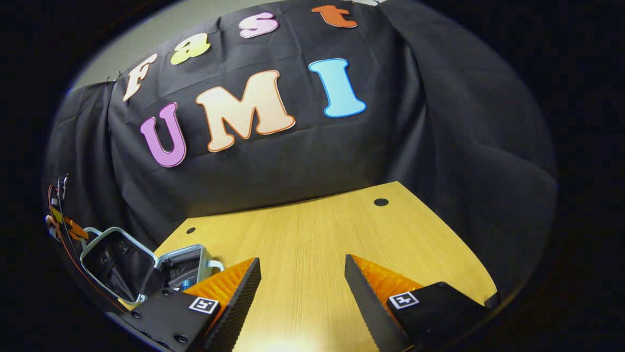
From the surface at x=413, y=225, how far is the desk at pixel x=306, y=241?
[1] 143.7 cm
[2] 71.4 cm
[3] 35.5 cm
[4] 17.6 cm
[3] 35.5 cm

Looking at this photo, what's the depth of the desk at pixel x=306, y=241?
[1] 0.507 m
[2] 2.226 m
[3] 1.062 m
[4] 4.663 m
[1] 0.507 m

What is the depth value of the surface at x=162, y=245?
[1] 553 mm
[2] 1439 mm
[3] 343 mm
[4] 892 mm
[1] 553 mm

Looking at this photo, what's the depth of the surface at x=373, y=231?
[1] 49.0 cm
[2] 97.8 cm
[1] 49.0 cm

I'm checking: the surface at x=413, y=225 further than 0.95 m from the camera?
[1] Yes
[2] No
[2] No

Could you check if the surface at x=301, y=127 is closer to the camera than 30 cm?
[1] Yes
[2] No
[2] No

